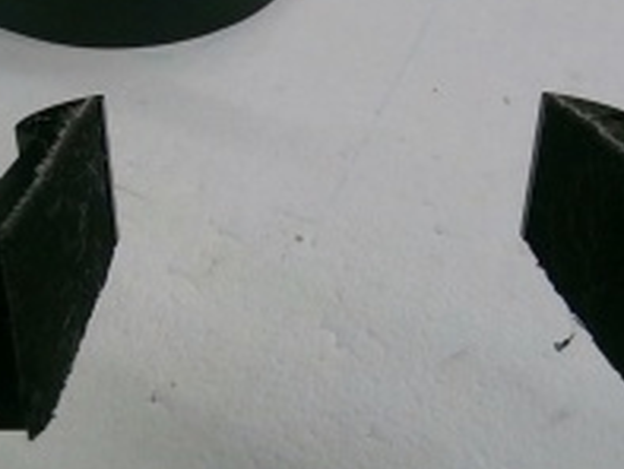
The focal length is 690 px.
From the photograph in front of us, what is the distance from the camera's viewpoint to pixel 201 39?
269mm

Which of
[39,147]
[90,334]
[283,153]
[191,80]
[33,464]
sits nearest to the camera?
[39,147]

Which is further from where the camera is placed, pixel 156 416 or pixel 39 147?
pixel 156 416

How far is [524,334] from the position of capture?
18.5 centimetres

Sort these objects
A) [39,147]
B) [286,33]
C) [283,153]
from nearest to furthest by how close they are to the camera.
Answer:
[39,147] → [283,153] → [286,33]

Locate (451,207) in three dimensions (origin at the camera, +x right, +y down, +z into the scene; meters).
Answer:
(0.042, -0.009, 0.214)

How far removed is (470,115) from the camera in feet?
0.802

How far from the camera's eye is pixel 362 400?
170 mm

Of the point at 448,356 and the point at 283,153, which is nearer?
the point at 448,356

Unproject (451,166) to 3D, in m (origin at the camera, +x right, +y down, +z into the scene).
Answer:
(0.045, -0.023, 0.227)

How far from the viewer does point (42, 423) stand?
0.085m

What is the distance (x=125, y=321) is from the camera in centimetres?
18.1

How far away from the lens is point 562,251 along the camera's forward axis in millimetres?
106

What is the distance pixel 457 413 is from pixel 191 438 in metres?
0.063

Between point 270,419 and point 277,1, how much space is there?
0.191 m

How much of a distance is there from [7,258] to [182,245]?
125 millimetres

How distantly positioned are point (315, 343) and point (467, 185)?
7.7cm

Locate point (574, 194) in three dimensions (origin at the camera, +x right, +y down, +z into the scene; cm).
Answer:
(3.8, -0.6, 10.1)

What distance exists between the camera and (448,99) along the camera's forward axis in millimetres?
251

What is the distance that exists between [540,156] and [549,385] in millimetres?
83

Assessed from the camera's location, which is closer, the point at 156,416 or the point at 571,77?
the point at 156,416

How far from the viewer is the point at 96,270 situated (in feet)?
0.350

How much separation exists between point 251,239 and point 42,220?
0.120 meters
